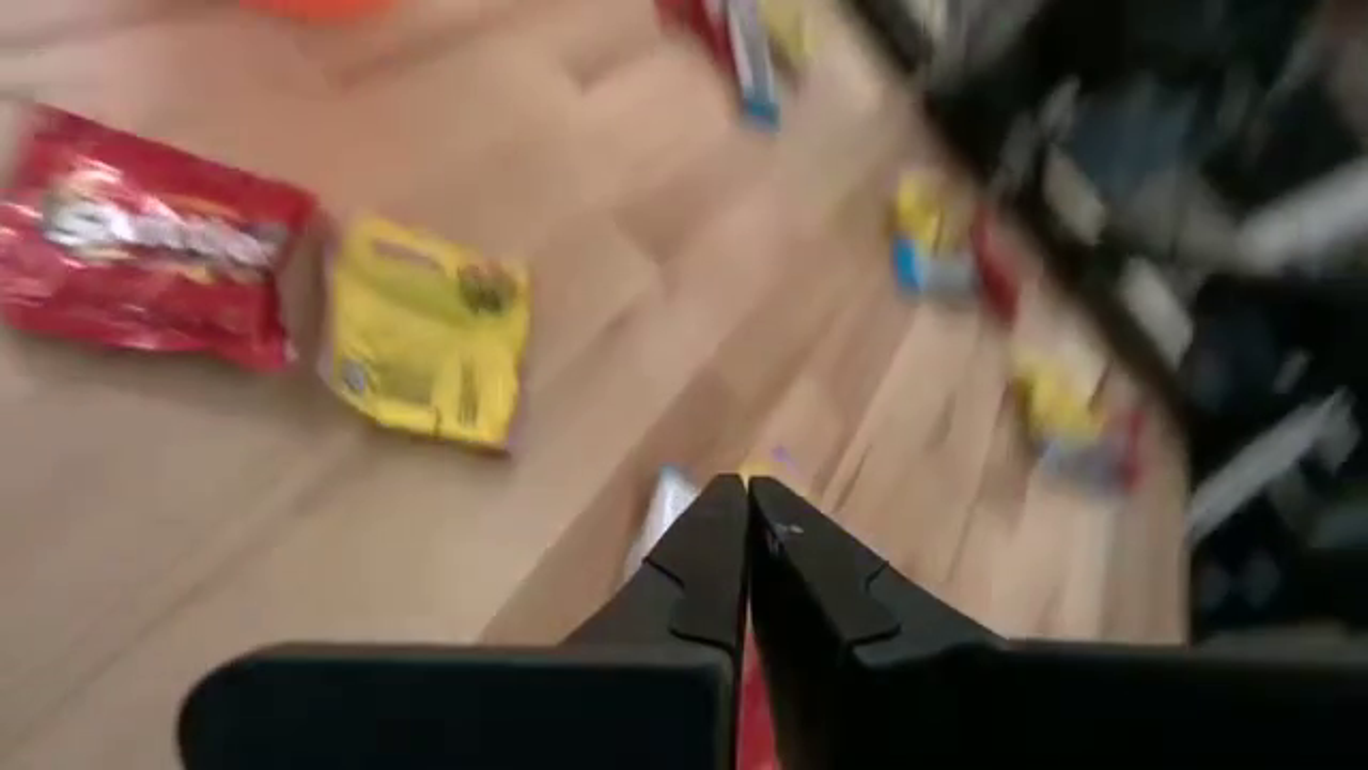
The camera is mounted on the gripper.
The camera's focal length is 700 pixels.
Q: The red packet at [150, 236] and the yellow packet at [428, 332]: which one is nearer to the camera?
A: red packet
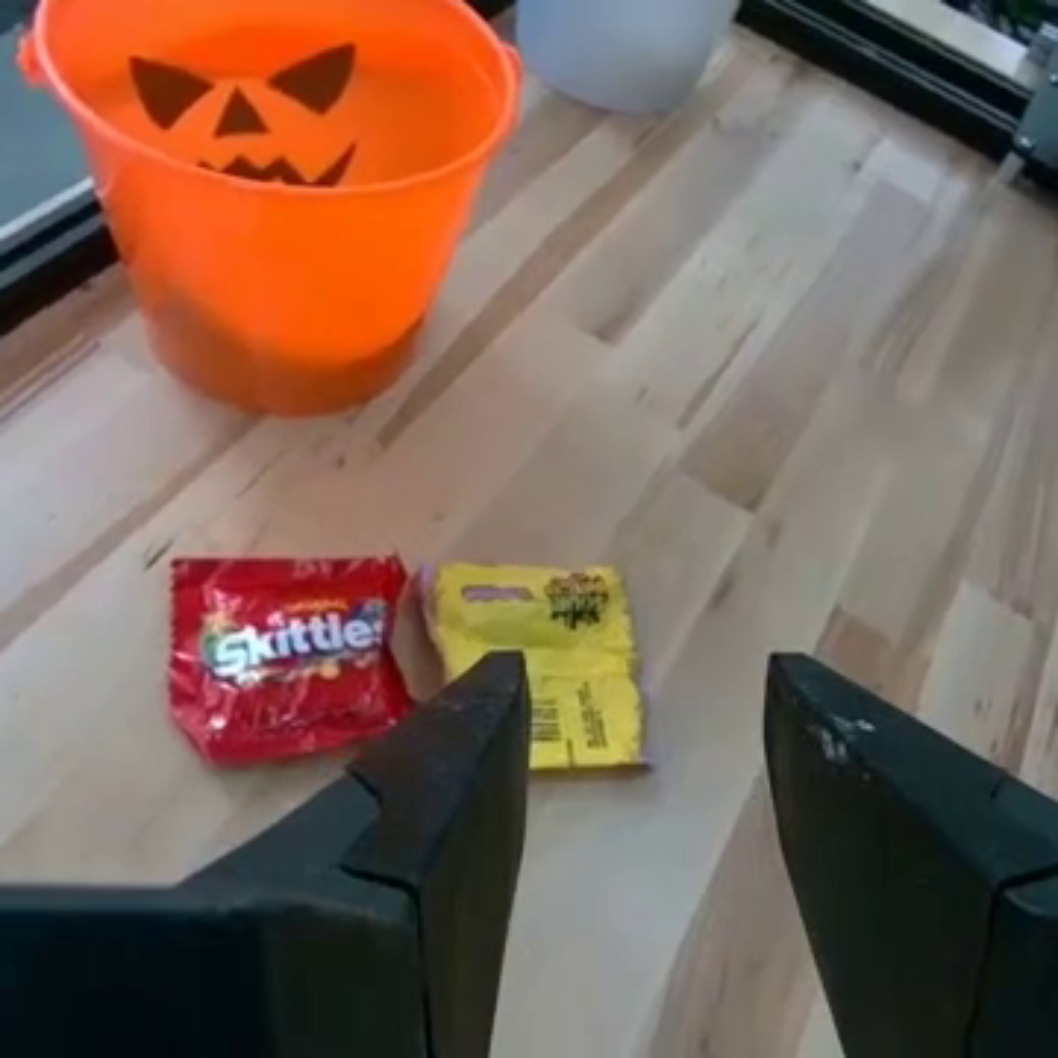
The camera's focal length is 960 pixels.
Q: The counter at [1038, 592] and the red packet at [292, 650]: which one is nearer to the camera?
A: red packet
